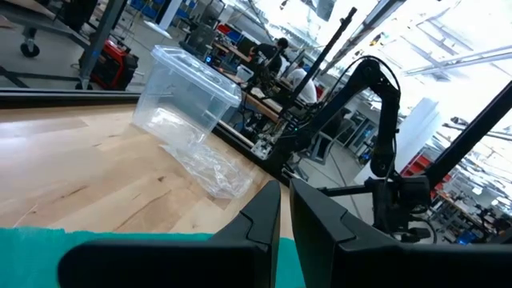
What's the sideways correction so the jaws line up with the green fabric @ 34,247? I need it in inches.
Left: 8.3 in.
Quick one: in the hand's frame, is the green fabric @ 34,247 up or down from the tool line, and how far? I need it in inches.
Down: 4.3 in.
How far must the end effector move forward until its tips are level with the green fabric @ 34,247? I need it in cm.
8.9 cm.
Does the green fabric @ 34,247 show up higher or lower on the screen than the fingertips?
Lower.
